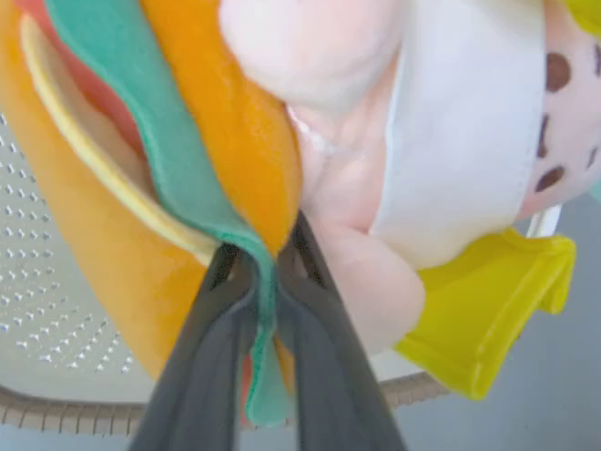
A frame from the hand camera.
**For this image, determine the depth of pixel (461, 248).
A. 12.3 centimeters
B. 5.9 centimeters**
A.

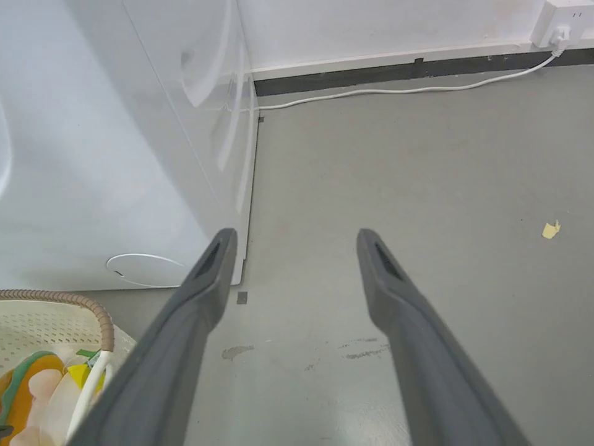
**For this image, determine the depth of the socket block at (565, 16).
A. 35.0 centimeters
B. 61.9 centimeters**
B.

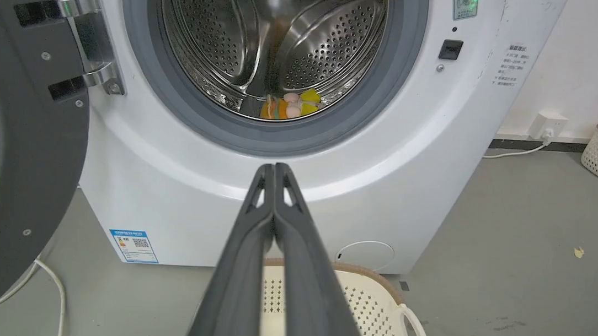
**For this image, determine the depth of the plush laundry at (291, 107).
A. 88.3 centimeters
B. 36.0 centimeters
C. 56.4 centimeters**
C.

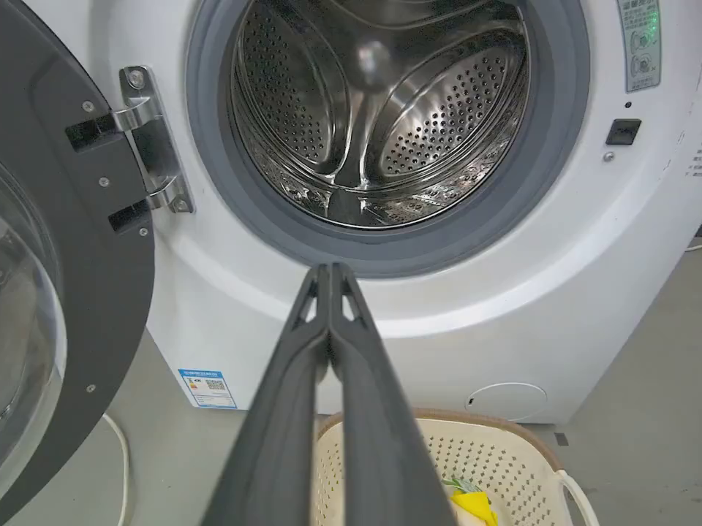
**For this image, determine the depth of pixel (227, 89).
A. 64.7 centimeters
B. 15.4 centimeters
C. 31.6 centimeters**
C.

